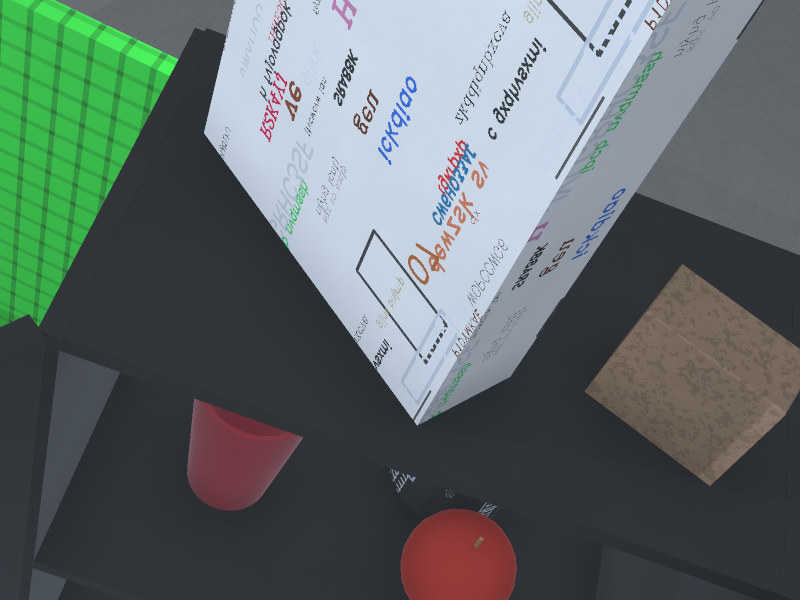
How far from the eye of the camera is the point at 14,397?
0.561 m

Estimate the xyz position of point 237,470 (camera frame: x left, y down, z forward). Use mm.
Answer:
(94, 99, 724)

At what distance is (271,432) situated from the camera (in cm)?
78.3

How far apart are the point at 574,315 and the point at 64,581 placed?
526 mm

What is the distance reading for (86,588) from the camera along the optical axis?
3.200ft

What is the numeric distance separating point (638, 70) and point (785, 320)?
31.8 cm

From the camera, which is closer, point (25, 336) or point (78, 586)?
point (25, 336)

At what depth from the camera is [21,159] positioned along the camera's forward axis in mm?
1100

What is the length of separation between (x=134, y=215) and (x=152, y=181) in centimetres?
2.3

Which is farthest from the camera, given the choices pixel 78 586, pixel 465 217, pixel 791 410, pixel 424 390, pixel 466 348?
pixel 78 586

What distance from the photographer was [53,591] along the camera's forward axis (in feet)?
2.976

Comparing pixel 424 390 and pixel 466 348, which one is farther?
pixel 424 390

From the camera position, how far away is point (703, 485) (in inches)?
23.22

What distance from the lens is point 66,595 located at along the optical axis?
968 millimetres

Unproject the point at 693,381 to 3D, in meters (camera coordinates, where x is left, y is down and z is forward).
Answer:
(-0.131, 0.036, 0.555)

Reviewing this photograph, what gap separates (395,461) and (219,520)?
0.838 feet

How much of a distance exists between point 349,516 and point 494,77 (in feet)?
1.410

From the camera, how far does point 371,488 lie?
81.8 cm

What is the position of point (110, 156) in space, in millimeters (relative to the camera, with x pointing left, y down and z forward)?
(245, -121, 1056)

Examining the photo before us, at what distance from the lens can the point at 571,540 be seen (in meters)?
0.838

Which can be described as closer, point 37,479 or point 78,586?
point 37,479

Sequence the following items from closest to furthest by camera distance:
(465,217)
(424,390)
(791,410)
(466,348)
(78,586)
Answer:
1. (465,217)
2. (466,348)
3. (424,390)
4. (791,410)
5. (78,586)

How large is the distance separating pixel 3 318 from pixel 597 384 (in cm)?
87.6
